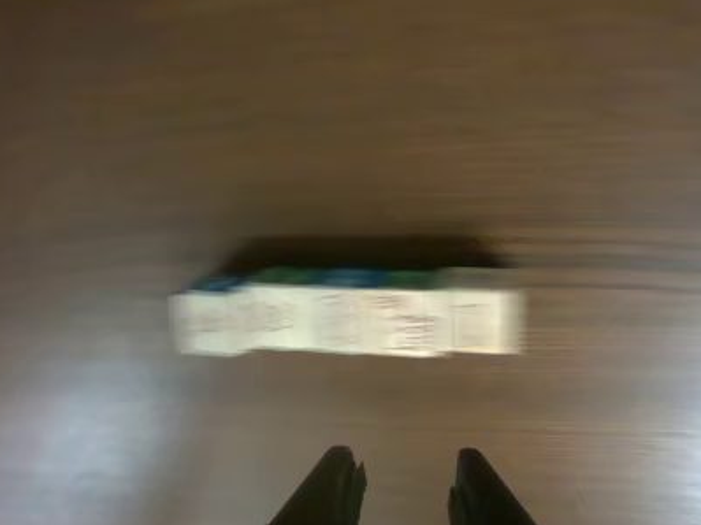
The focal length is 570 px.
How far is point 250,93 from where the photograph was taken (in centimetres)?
26.5

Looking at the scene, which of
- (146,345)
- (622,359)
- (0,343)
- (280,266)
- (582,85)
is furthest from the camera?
(0,343)

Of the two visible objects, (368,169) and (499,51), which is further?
(368,169)

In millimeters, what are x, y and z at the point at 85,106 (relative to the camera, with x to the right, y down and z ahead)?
(-129, -76, 290)

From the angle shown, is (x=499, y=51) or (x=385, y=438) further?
(x=385, y=438)

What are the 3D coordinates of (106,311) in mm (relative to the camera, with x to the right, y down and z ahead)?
(-132, 27, 321)

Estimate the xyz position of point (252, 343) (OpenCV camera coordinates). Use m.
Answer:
(-0.044, 0.037, 0.264)

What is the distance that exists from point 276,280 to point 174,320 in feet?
0.256

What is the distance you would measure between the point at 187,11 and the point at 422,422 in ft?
0.735

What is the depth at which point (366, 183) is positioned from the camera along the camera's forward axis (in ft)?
0.857

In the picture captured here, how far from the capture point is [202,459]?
332mm

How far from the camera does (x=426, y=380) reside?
280mm

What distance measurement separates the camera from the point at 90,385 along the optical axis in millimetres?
339

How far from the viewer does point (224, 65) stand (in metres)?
0.265

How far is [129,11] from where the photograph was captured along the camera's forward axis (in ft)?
0.887

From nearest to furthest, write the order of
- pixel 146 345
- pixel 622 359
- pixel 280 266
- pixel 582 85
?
pixel 582 85, pixel 622 359, pixel 280 266, pixel 146 345

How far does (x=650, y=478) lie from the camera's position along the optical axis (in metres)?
0.261

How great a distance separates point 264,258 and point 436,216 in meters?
0.088

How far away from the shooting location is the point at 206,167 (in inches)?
11.07

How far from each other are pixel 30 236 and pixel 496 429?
0.870 ft

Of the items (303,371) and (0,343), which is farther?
(0,343)

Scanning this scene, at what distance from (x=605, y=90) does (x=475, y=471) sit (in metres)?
0.193

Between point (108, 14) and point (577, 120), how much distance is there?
217 millimetres
